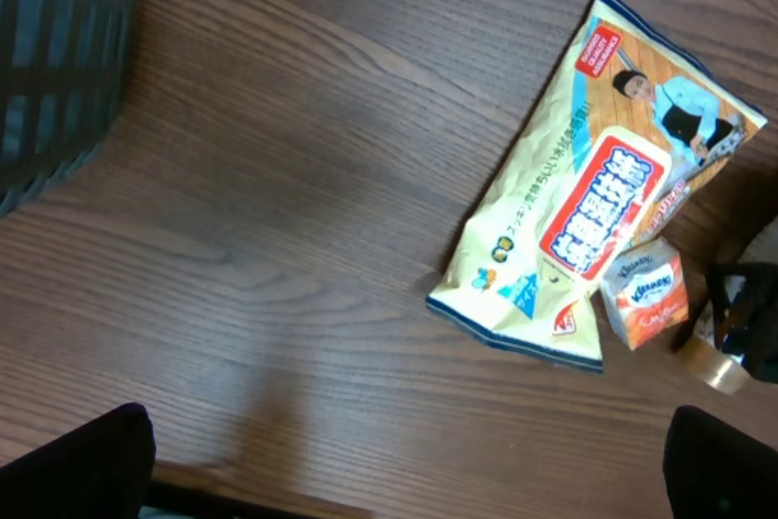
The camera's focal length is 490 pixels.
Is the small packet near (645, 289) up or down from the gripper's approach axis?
You'd move down.
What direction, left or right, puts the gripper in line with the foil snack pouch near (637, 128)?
Right, that's it.
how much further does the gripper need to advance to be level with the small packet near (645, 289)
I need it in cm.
About 22.7 cm, forward only.
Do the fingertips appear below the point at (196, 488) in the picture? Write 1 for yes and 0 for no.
0.
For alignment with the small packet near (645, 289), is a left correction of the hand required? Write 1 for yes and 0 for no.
0
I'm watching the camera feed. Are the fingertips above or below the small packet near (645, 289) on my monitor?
The fingertips appear below the small packet near (645, 289) in the image.
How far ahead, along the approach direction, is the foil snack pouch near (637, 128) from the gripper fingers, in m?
About 0.256 m, forward only.
